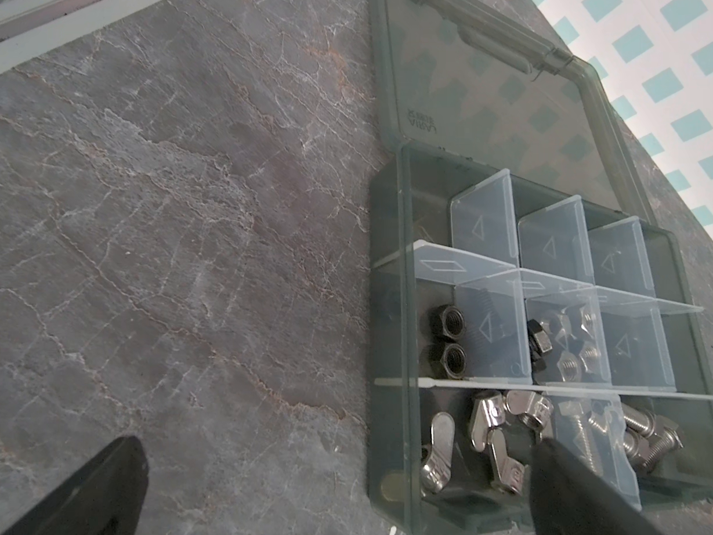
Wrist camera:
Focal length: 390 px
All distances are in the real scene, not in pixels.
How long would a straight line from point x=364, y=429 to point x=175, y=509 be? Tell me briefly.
Around 10.3 centimeters, point to point.
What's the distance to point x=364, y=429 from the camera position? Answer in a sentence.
Point x=364, y=429 sits about 23.2 centimeters away.
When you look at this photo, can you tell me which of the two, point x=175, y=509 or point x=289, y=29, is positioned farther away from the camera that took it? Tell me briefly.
Point x=289, y=29, by depth.
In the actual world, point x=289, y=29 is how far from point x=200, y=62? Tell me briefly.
Somewhere around 7.5 centimeters.
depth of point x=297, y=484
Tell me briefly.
About 20.8 centimeters from the camera.
